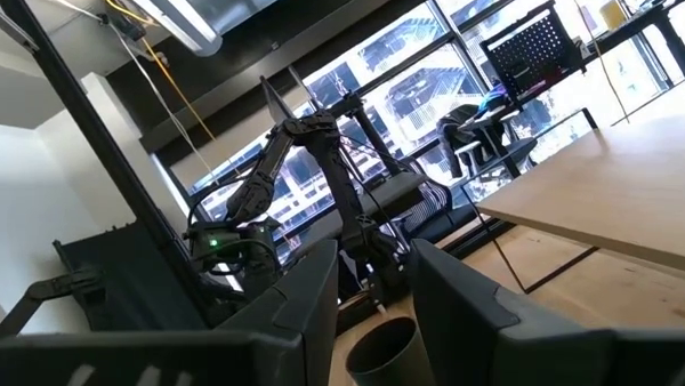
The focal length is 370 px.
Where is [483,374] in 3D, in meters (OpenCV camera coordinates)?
(0.024, 0.031, 0.063)

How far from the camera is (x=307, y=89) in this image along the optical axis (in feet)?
12.060

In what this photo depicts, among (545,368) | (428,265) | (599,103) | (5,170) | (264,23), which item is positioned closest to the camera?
(545,368)

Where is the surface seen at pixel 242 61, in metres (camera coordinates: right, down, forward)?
(-0.972, -1.284, 3.578)

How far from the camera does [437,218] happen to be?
2.835 m

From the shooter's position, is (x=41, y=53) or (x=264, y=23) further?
(x=264, y=23)

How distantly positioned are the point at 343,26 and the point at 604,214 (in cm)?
364.8

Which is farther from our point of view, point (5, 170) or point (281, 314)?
point (5, 170)

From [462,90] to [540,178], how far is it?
349.3 centimetres

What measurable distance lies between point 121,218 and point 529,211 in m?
3.779

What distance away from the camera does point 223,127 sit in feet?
12.105

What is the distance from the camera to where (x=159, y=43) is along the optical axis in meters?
3.582

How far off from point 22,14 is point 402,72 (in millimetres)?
3286

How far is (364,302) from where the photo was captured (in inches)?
31.58

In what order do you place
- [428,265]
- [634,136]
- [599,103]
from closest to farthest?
1. [428,265]
2. [634,136]
3. [599,103]

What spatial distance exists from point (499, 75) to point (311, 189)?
1920 mm

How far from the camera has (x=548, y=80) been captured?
2.346 m

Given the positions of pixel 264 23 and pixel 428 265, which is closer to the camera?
pixel 428 265

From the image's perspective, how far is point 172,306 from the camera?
3080mm

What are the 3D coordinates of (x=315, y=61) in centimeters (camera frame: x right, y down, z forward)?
(-26.8, -131.4, 366.7)

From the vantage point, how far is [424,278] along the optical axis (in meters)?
0.091

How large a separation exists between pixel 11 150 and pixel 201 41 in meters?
1.799

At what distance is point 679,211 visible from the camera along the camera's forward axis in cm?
23.7
